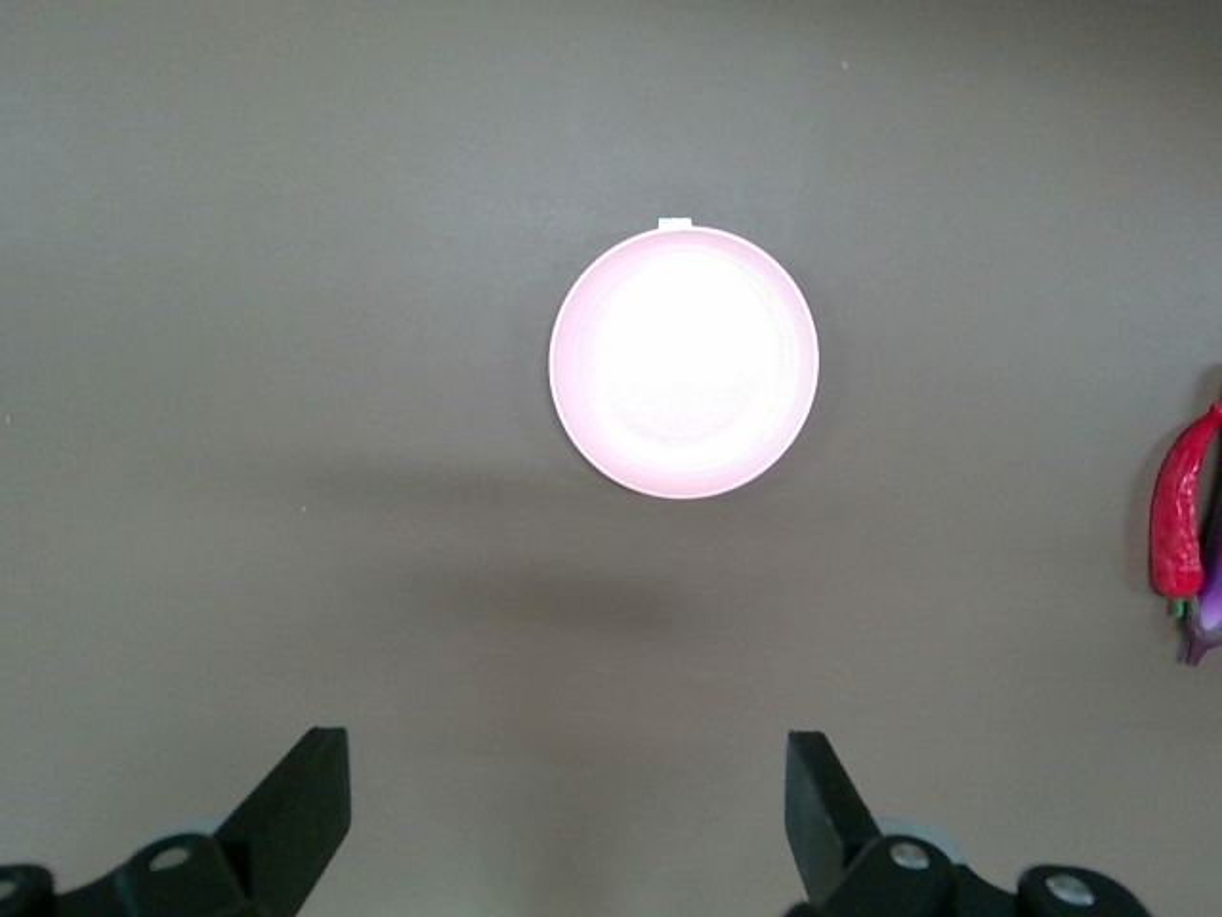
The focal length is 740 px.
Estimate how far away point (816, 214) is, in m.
0.549
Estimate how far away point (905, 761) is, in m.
0.633
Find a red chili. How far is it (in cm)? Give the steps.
Location: (1177, 568)
Edges: (1172, 599), (1190, 426)
Size in the image = sqrt((1190 - 1172)^2 + (599 - 426)^2) = 174 px
Physical size ≈ 14.2 cm
Depth = focal length * physical size / size in the image = 740 * 14.2 / 174 = 60.4 cm
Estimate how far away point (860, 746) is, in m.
0.628
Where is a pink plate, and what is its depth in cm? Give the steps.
Location: (684, 344)
Edges: (684, 226), (684, 497)
Size in the image = 497 - 226 = 271 px
Physical size ≈ 19.8 cm
Depth = focal length * physical size / size in the image = 740 * 19.8 / 271 = 54.1 cm
